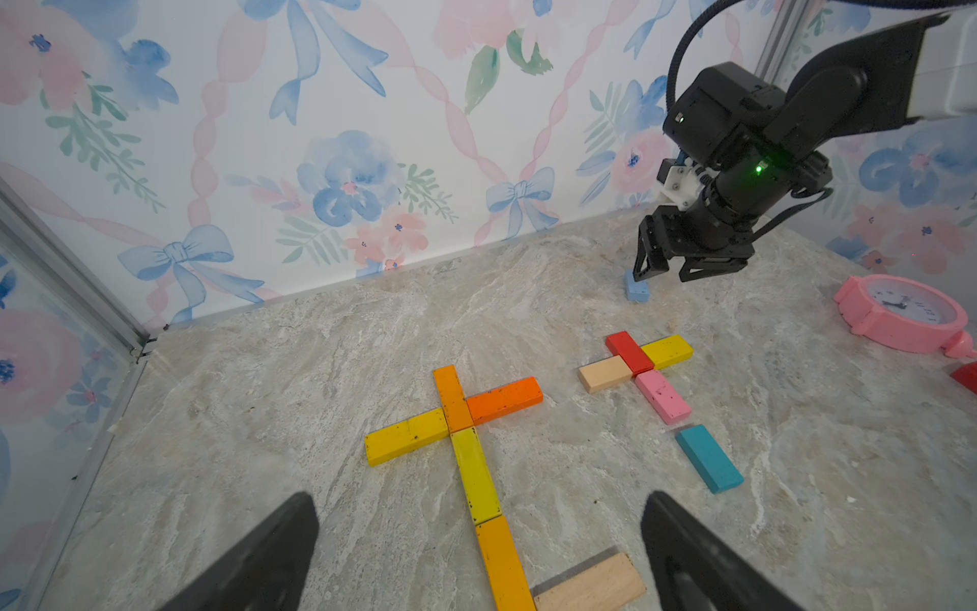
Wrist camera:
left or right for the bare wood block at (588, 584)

right

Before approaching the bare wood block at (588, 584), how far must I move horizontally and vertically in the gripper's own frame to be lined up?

0.088 m to the right, 0.227 m down

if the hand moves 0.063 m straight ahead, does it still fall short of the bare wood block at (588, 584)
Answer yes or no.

yes

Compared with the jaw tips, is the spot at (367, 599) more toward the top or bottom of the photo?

bottom

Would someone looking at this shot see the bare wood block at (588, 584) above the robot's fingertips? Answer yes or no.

no

